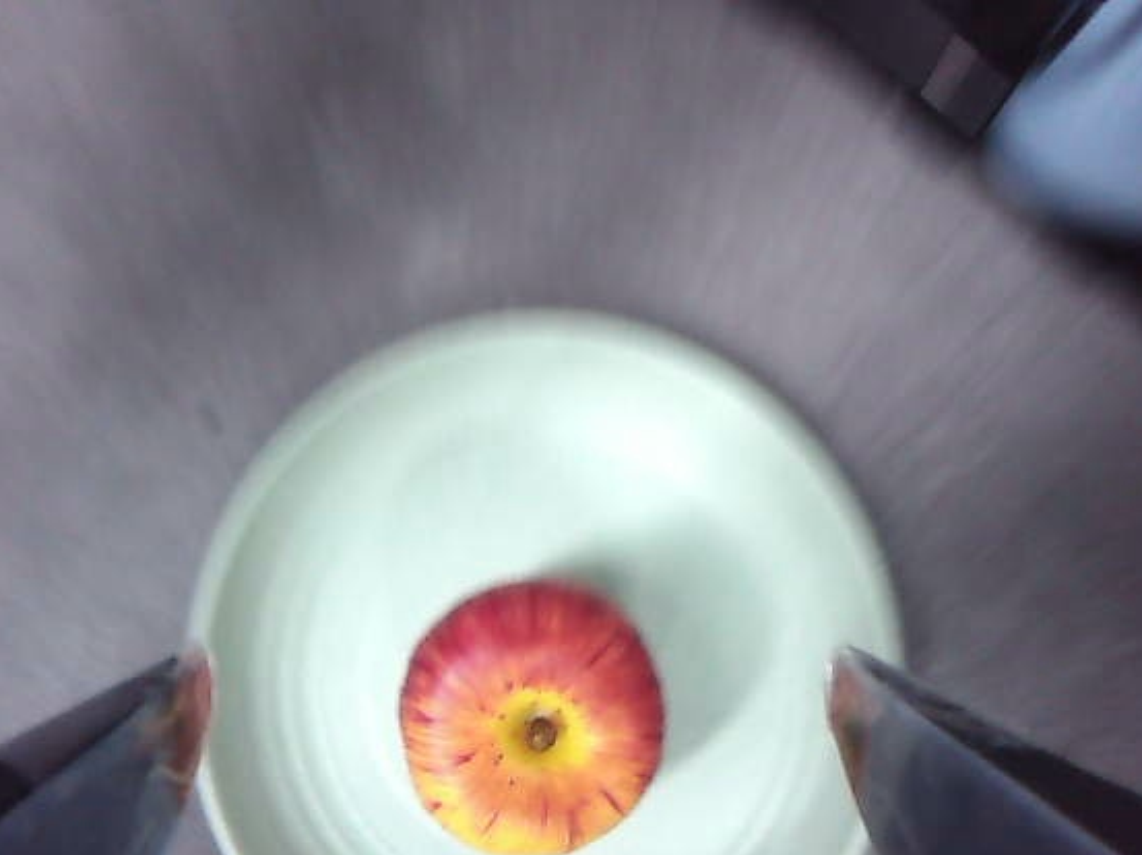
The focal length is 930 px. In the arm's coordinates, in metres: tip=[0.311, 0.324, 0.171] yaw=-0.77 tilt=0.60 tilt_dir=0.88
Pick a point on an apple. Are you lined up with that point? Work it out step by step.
Apple: pixel (533, 717)
Spot straight below the gripper: (539, 684)
Error right in the picture ≈ -0.002 m
Error up in the picture ≈ -0.008 m
Picture right, in the arm's axes = (cos(yaw), sin(yaw)) = (cos(-0.77), sin(-0.77)) = (0.718, -0.696)
Picture up, in the arm's axes = (-sin(yaw), cos(yaw)) = (0.696, 0.718)
Move = error right × picture right + error up × picture up = -0.002 × (0.718, -0.696) + (-0.008) × (0.696, 0.718) = (-0.007, -0.004) m
Target = tip + move = (0.311, 0.324) + (-0.007, -0.004) = (0.304, 0.320) m
Length of the move = √((-0.007)² + (-0.004)²) = 0.008 m
Lined up (within 0.02 m)? 0.008 < 0.02, so yes
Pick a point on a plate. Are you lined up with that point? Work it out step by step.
Plate: pixel (467, 478)
Spot straight below the gripper: (539, 684)
Error right in the picture ≈ -0.024 m
Error up in the picture ≈ 0.063 m
Picture right, in the arm's axes = (cos(yaw), sin(yaw)) = (cos(-0.77), sin(-0.77)) = (0.718, -0.696)
Picture up, in the arm's axes = (-sin(yaw), cos(yaw)) = (0.696, 0.718)
Move = error right × picture right + error up × picture up = -0.024 × (0.718, -0.696) + 0.063 × (0.696, 0.718) = (0.027, 0.062) m
Target = tip + move = (0.311, 0.324) + (0.027, 0.062) = (0.338, 0.386) m
Length of the move = √(0.027² + 0.062²) = 0.068 m
Lined up (within 0.02 m)? 0.068 ≥ 0.02, so no
